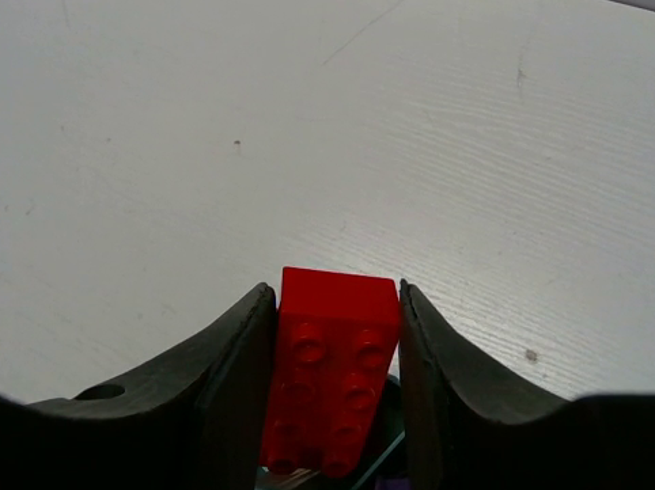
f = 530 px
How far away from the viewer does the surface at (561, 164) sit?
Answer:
Approximately 282 mm.
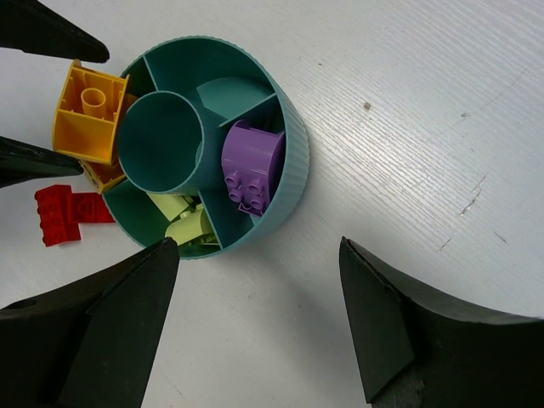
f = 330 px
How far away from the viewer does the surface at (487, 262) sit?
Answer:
Approximately 251 mm.
